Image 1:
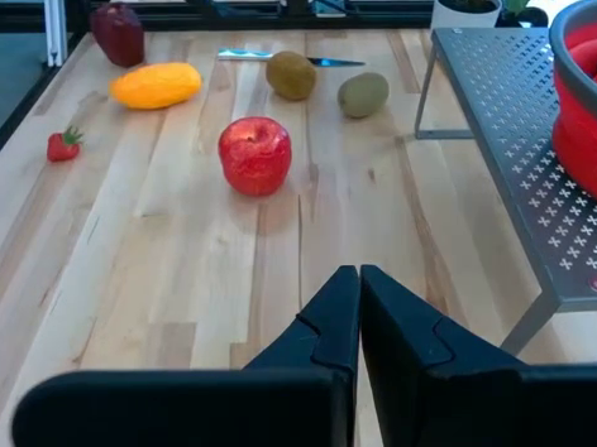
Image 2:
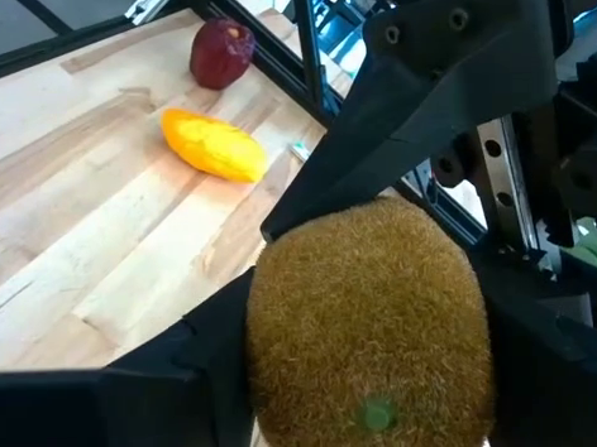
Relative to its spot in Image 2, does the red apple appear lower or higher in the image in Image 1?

lower

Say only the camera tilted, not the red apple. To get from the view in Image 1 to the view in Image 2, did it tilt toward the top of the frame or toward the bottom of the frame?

toward the bottom of the frame

